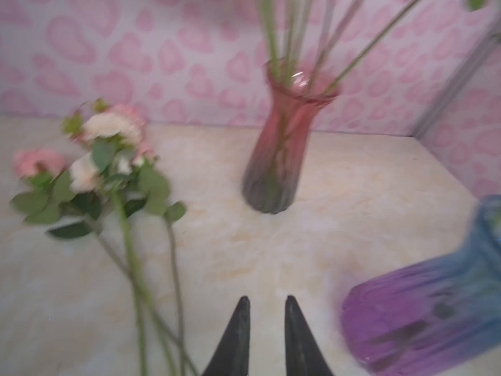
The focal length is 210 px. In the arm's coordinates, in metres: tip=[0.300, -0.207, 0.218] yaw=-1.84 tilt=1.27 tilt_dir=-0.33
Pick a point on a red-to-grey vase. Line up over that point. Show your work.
Red-to-grey vase: pixel (279, 146)
Spot straight below the gripper: (225, 375)
Error right in the picture ≈ 0.035 m
Error up in the picture ≈ 0.222 m
Picture right, in the arm's axes = (cos(yaw), sin(yaw)) = (cos(-1.84), sin(-1.84)) = (-0.266, -0.964)
Picture up, in the arm's axes = (-sin(yaw), cos(yaw)) = (0.964, -0.266)
Move = error right · picture right + error up · picture up = 0.035 · (-0.266, -0.964) + 0.222 · (0.964, -0.266) = (0.205, -0.093) m
Target = tip + move = (0.300, -0.207) + (0.205, -0.093) = (0.505, -0.300) m
Distance to move = √(0.205² + (-0.093)²) = 0.225 m
Lined up to begin with (within 0.02 m)? 0.225 ≥ 0.02, so no
